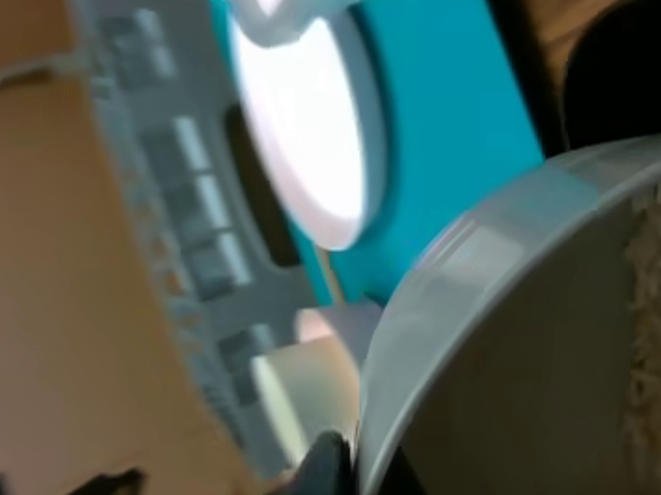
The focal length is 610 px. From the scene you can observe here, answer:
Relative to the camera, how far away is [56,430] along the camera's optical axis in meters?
1.06

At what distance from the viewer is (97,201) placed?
3.589 feet

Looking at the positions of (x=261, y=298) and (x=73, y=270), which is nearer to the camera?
(x=261, y=298)

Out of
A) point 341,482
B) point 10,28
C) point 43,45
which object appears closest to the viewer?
point 341,482

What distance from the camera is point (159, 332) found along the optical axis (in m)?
1.12

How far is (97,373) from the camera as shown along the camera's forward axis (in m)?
1.09

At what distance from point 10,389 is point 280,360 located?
2.875 feet

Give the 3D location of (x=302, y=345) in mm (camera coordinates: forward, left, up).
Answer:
(366, 16, -59)

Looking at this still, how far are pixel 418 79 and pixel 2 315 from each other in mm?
992

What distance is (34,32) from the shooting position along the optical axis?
815mm

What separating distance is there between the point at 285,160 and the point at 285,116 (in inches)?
1.35

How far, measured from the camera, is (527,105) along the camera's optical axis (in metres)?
0.21

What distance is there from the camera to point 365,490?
2.86 inches

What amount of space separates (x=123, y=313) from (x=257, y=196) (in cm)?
66.9

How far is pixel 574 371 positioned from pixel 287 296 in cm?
40.7

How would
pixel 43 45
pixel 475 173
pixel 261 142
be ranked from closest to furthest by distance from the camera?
pixel 475 173 → pixel 261 142 → pixel 43 45

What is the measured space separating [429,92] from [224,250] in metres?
0.29

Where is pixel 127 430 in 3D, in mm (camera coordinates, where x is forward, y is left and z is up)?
(1099, 363, -329)

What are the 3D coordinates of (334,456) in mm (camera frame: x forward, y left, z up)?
(83, -1, -29)

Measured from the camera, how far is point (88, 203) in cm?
108.8

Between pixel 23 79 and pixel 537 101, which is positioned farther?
pixel 23 79

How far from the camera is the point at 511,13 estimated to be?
21.1 cm

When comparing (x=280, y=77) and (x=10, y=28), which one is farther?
(x=10, y=28)
